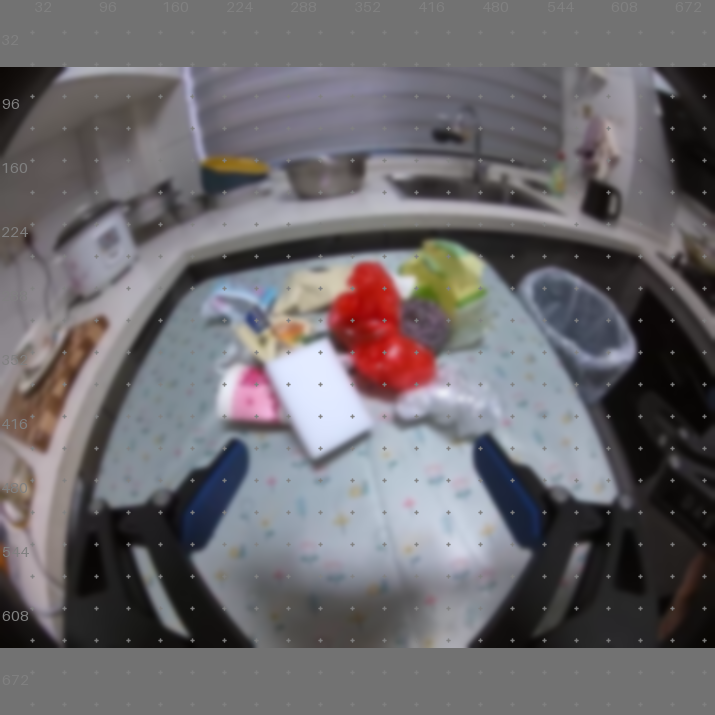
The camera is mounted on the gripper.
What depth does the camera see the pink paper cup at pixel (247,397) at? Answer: 0.271 metres
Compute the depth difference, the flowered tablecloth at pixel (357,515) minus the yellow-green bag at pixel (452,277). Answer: -0.102 metres
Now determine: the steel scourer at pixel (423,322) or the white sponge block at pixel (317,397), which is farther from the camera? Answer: The steel scourer
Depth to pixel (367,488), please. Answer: 0.237 metres
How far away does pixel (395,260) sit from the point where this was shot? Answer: 0.519 metres
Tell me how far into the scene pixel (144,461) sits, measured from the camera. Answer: 0.261 metres
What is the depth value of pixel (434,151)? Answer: 0.894 metres
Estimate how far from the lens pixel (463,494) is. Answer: 0.221 metres
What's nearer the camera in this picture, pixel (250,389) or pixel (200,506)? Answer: Pixel (200,506)
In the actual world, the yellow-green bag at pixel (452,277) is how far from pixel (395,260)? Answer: 0.222 metres
